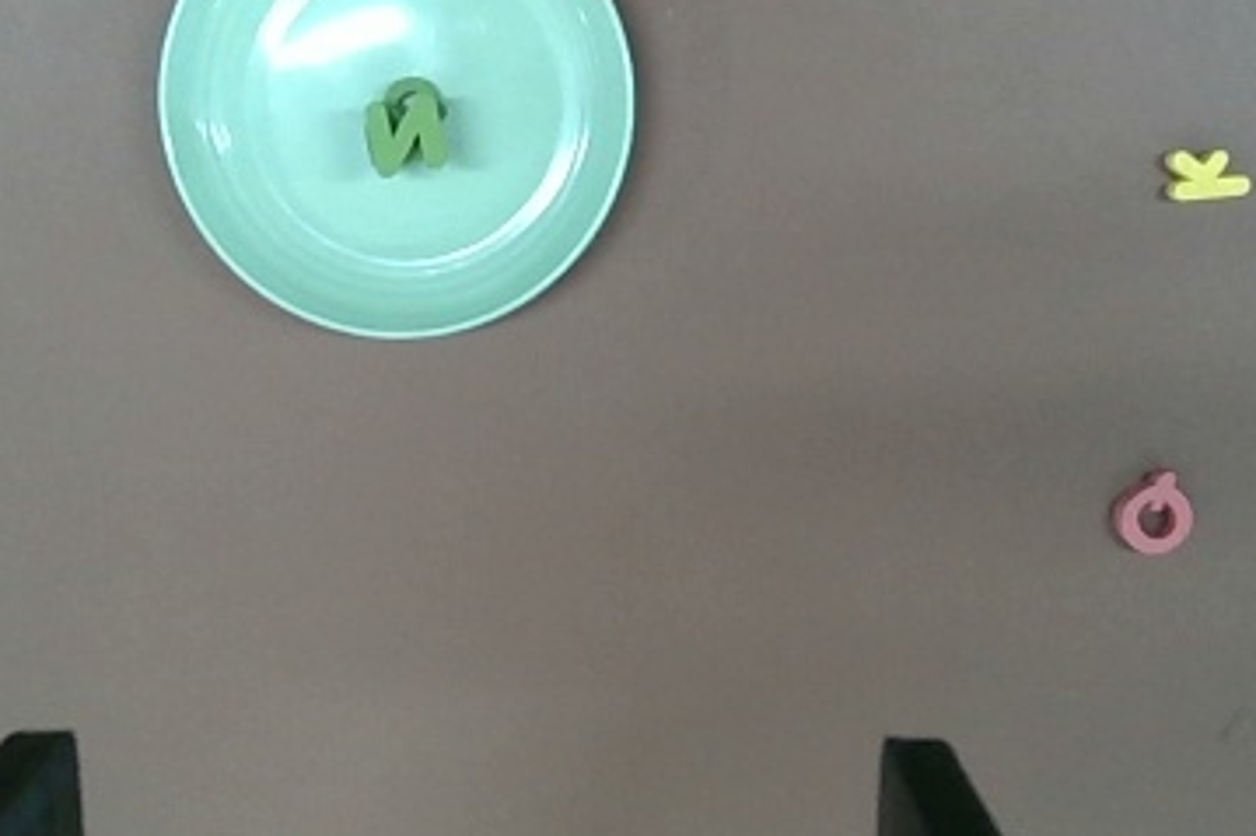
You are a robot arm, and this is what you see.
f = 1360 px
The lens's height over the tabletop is 60.2 centimetres.
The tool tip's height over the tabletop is 44.9 centimetres.
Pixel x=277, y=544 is 0.0 centimetres above the tabletop.
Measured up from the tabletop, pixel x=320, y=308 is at 2.1 centimetres.
